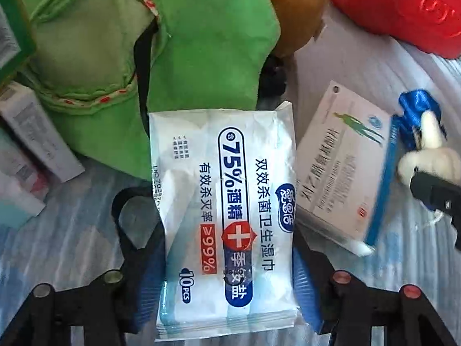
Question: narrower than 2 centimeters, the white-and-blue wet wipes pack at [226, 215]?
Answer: No

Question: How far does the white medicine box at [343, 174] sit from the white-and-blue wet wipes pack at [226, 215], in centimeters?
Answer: 8.3 centimeters

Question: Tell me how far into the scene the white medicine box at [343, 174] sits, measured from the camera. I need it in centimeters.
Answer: 14.3 centimeters

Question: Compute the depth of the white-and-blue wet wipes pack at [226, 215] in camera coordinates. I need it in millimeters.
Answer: 105 millimeters

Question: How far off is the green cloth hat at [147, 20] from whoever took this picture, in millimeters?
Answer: 117 millimeters

